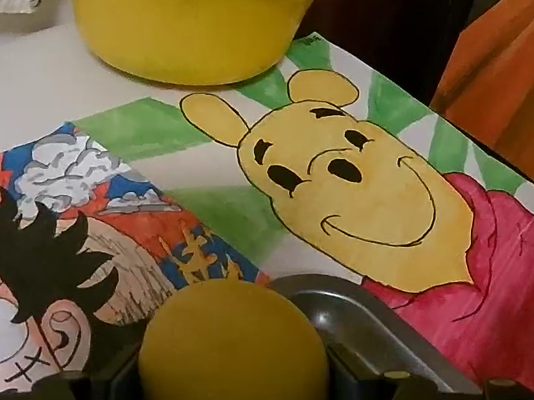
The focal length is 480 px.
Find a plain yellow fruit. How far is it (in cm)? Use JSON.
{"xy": [234, 371], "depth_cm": 11.9}
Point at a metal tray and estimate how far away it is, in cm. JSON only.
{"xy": [350, 318], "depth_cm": 20.2}
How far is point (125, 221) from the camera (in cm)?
23.6
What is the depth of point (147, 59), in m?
0.30
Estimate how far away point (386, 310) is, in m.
0.20
